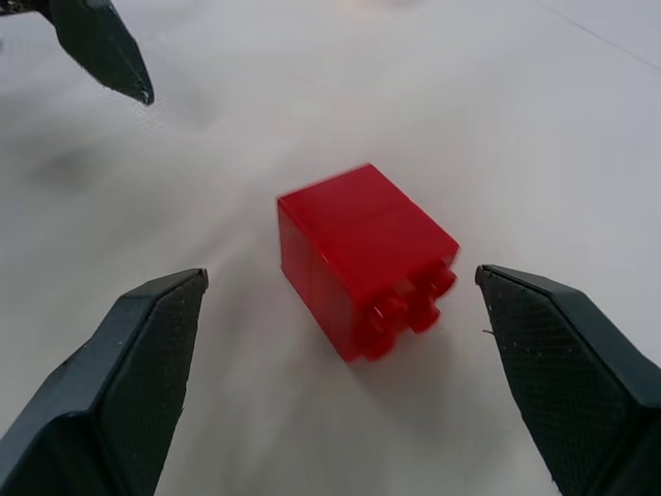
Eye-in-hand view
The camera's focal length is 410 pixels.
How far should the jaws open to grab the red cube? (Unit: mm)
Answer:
45
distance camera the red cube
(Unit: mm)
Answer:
102
